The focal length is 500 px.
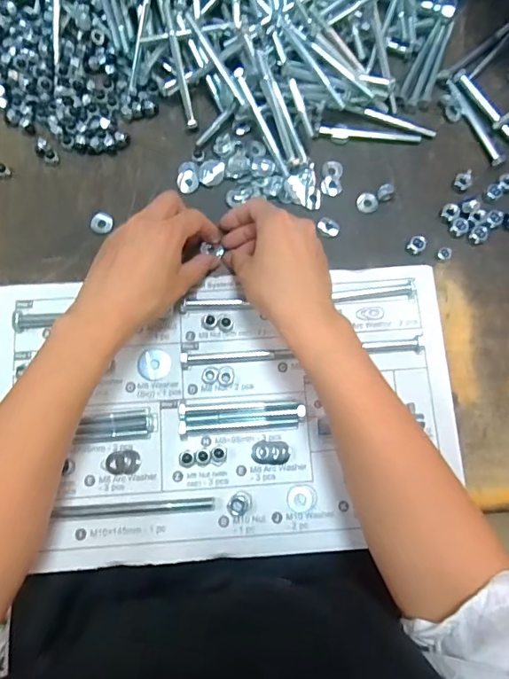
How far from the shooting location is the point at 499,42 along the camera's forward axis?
20.13 inches

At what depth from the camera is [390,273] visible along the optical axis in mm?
453

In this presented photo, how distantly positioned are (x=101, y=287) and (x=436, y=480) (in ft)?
0.888

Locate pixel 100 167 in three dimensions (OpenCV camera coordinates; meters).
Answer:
(-0.147, -0.165, 0.477)

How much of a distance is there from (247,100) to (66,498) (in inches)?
15.16

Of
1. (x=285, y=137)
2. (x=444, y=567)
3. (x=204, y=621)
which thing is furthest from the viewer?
(x=285, y=137)

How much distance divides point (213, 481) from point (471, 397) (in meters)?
0.236

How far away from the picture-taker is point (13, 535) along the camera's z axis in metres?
0.328

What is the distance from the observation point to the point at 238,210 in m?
0.443

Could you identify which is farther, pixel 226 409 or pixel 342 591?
pixel 226 409

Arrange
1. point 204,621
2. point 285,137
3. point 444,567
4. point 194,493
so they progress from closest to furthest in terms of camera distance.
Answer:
point 444,567, point 204,621, point 194,493, point 285,137

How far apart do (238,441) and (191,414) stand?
4.7 cm

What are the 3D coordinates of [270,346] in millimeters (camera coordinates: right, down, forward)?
(14, 6, 442)

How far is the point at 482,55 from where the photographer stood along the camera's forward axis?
50.8 cm

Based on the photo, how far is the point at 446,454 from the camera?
0.418 metres

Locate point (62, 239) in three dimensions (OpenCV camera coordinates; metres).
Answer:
(-0.179, -0.093, 0.465)

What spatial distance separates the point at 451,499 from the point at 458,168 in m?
0.322

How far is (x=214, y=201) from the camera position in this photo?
474 mm

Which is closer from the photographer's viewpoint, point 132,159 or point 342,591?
point 342,591

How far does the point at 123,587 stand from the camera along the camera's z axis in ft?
1.339

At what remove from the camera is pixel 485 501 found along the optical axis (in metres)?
0.422

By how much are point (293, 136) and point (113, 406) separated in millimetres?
297

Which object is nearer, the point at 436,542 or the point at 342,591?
the point at 436,542
